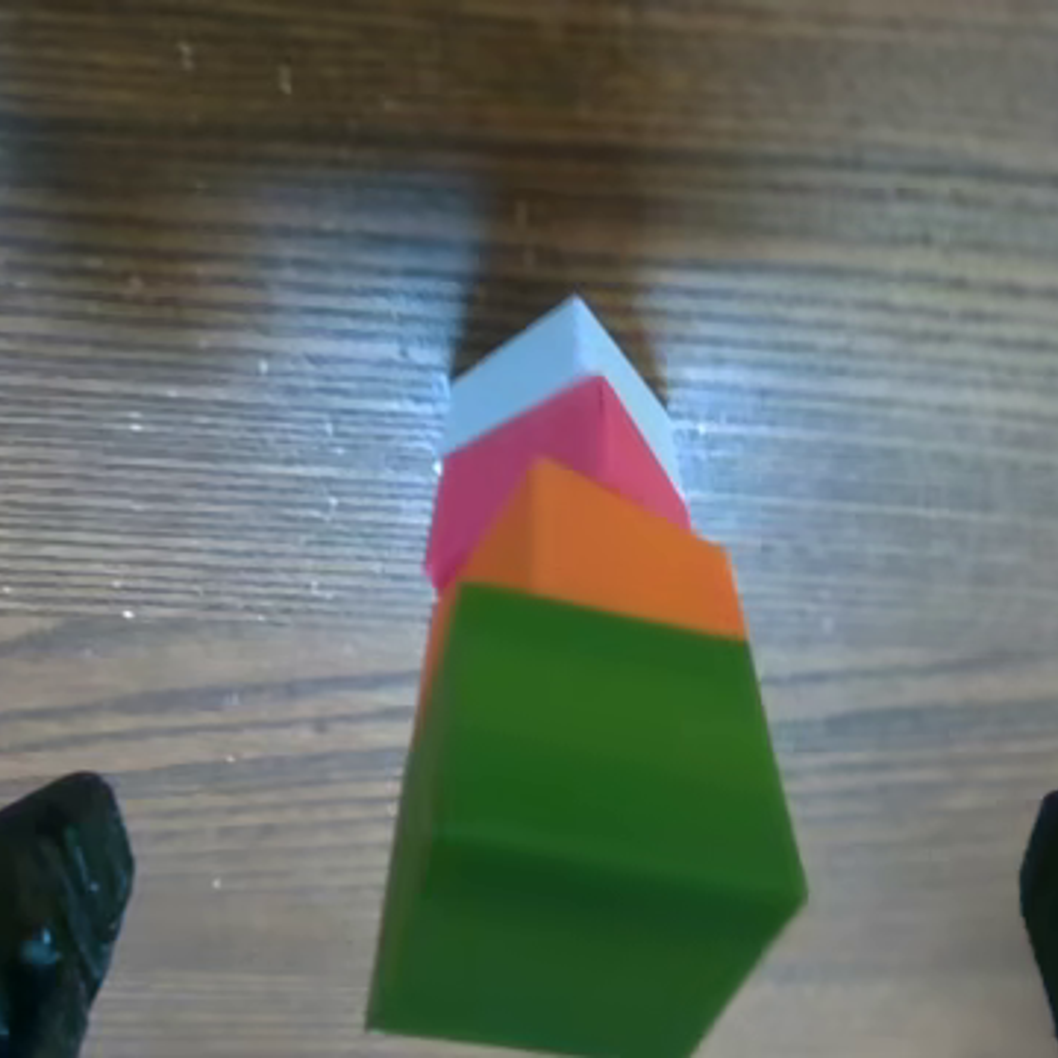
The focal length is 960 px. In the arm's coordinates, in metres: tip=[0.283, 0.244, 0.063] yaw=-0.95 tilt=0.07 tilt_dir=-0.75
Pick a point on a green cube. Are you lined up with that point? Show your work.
Green cube: pixel (595, 894)
Where the gripper would land: (574, 452)
Offset right in the image ~ 0.002 m
Offset up in the image ~ 0.020 m, after correcting for the viewing angle (in raw pixels, the point is below the landing spot)
Image right, in the arm's axes = (cos(yaw), sin(yaw)) = (cos(-0.95), sin(-0.95)) = (0.582, -0.813)
Image up, in the arm's axes = (-sin(yaw), cos(yaw)) = (0.813, 0.582)
Move = offset right * image right + offset up * image up = 0.002 * (0.582, -0.813) + 0.020 * (0.813, 0.582) = (0.017, 0.010) m
Goal = tip + move = (0.283, 0.244) + (0.017, 0.010) = (0.300, 0.254) m
Length of the move = sqrt(0.017**2 + 0.010**2) = 0.01972 m
Lined up (within 0.02 m)? 0.01972 < 0.02, so yes
